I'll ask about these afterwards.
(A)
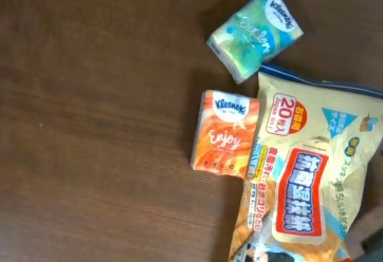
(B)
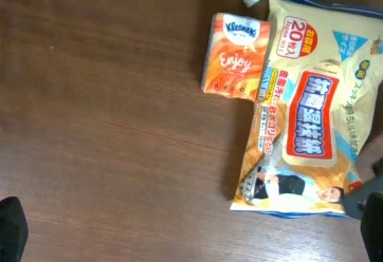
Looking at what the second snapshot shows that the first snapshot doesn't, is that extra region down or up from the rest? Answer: Down
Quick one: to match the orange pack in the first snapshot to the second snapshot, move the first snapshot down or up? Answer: Up
